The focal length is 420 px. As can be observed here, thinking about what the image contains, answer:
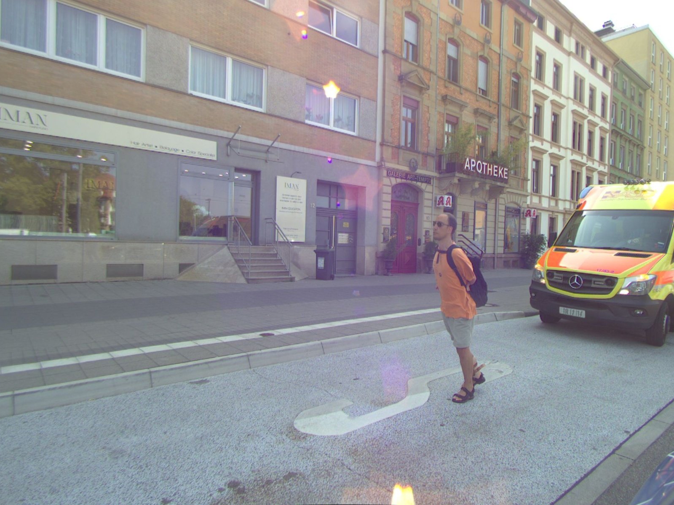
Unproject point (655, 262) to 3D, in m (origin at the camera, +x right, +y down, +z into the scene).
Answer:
(4.78, 0.14, 6.19)

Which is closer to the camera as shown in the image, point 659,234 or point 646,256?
point 646,256

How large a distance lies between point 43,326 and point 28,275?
214 inches

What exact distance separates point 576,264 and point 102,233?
11.4 metres

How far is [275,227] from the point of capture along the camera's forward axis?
46.1ft

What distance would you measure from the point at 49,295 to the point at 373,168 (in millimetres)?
12221

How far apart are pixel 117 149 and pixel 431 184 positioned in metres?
13.2

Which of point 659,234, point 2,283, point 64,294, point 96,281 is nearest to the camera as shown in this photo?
point 659,234

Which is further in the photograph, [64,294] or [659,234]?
[64,294]

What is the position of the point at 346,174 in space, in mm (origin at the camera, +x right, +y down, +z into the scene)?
(380, -2972, 16532)

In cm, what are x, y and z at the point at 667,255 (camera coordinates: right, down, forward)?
(506, 4, 630)

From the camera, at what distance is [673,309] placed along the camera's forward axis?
668 cm

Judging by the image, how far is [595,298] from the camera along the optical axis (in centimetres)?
643

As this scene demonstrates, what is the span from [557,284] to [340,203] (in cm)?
1112

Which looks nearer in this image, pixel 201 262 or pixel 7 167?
pixel 201 262

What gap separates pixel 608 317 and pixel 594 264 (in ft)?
2.60

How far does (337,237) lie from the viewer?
17038 millimetres

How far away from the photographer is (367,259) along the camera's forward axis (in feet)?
57.0

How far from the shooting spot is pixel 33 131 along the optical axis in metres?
10.3

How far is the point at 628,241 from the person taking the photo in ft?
22.4

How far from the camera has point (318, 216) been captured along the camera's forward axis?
16415 mm

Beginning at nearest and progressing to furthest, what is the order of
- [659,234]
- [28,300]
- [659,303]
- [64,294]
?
[659,303], [659,234], [28,300], [64,294]

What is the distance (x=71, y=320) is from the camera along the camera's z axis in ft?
21.6
